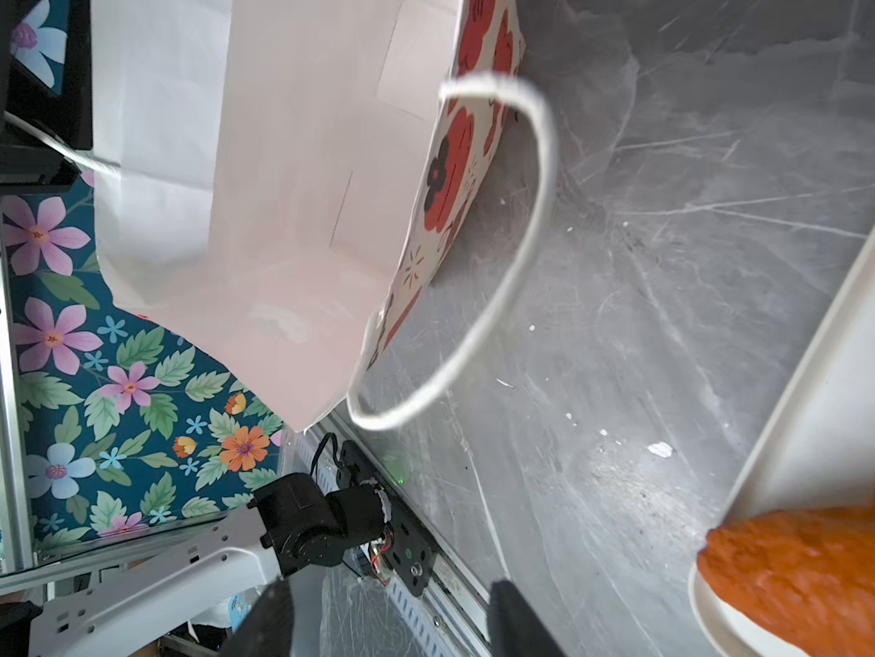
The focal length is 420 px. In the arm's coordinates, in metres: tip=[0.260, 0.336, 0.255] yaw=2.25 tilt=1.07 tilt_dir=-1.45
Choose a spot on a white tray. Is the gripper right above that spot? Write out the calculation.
White tray: at (872, 391)
Spot straight below the gripper: (381, 602)
Gap right in the picture ≈ 0.045 m
Gap up in the picture ≈ 0.040 m
Picture right, in the arm's axes = (cos(yaw), sin(yaw)) = (cos(2.25), sin(2.25)) = (-0.628, 0.778)
Picture up, in the arm's axes = (-sin(yaw), cos(yaw)) = (-0.778, -0.628)
Move = gap right × picture right + gap up × picture up = 0.045 × (-0.628, 0.778) + 0.040 × (-0.778, -0.628) = (-0.059, 0.010) m
Target = tip + move = (0.260, 0.336) + (-0.059, 0.010) = (0.201, 0.346) m
Length of the move = √((-0.059)² + 0.010²) = 0.060 m
Lined up (within 0.02 m)? 0.060 ≥ 0.02, so no
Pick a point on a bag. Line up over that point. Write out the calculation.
Bag: at (215, 251)
Spot straight below the gripper: (381, 602)
Gap right in the picture ≈ -0.181 m
Gap up in the picture ≈ 0.115 m
Picture right, in the arm's axes = (cos(yaw), sin(yaw)) = (cos(2.25), sin(2.25)) = (-0.628, 0.778)
Picture up, in the arm's axes = (-sin(yaw), cos(yaw)) = (-0.778, -0.628)
Move = gap right × picture right + gap up × picture up = -0.181 × (-0.628, 0.778) + 0.115 × (-0.778, -0.628) = (0.024, -0.213) m
Target = tip + move = (0.260, 0.336) + (0.024, -0.213) = (0.284, 0.123) m
Length of the move = √(0.024² + (-0.213)²) = 0.214 m
Lined up already (within 0.02 m)? 0.214 ≥ 0.02, so no
